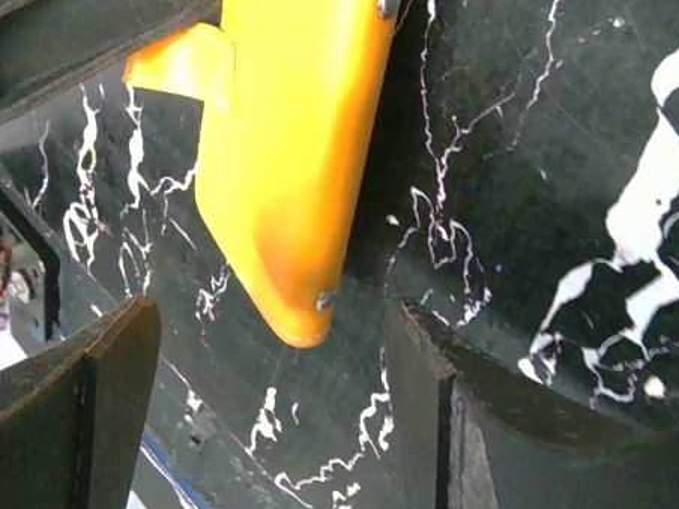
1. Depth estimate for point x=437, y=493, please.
9.3 centimetres or so.
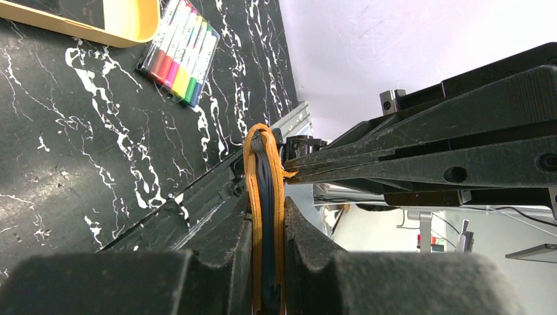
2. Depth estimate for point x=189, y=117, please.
44.3 centimetres or so.
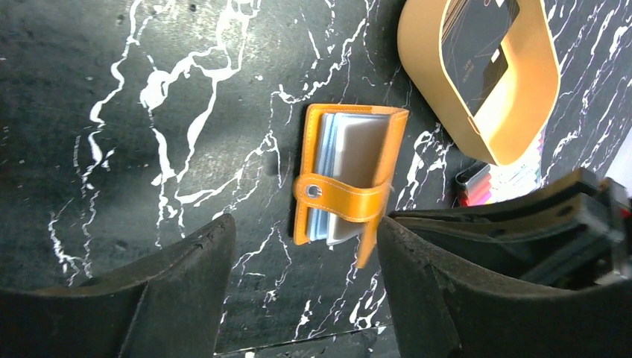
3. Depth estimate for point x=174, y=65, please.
16.4 centimetres or so.
